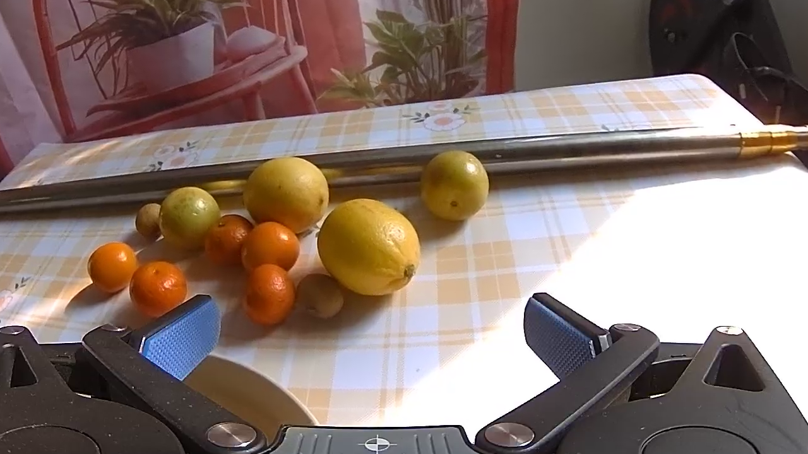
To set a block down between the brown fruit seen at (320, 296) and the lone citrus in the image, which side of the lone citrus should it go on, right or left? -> Left
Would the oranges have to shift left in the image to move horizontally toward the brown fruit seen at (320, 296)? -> No
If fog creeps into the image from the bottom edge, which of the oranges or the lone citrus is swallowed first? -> The oranges
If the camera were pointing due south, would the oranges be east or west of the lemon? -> East
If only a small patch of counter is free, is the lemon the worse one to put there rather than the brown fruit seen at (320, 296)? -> Yes
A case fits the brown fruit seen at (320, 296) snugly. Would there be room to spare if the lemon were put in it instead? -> No
